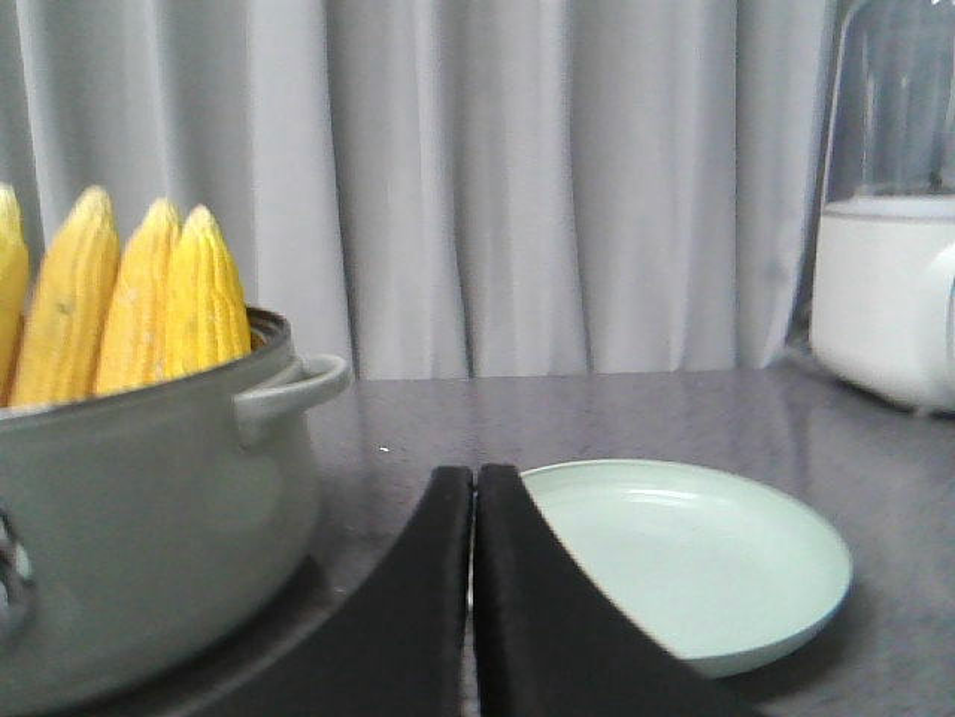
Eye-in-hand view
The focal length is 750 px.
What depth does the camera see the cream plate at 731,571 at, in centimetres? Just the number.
37.9

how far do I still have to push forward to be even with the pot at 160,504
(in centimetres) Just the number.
16.0

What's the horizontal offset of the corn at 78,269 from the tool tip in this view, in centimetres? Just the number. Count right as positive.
-23.2

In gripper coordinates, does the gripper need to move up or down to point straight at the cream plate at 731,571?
down

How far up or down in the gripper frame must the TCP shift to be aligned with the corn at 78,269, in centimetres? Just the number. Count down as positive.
5.2

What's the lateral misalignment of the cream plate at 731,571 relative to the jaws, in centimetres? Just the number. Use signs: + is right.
13.0

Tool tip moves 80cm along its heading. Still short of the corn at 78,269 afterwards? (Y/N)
N.

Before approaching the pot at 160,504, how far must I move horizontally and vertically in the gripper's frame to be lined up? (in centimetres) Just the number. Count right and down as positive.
(-12.7, 10.2)

